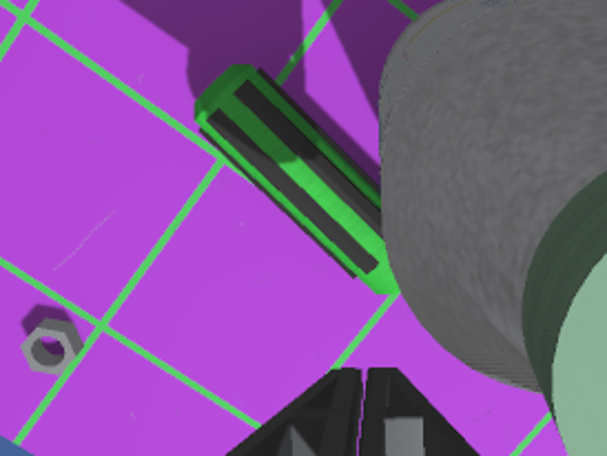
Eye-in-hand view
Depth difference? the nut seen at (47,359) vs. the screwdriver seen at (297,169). About 3.8 cm.
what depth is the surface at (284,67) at The camera is 20.6 cm from the surface at (284,67).
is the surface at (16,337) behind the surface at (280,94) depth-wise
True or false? True.
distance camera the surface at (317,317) The depth is 22.5 cm.
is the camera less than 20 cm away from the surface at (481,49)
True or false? True.
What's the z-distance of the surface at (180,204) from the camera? 21.9 cm, roughly.
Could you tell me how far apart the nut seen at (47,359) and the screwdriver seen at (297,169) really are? Roughly 9.3 cm.
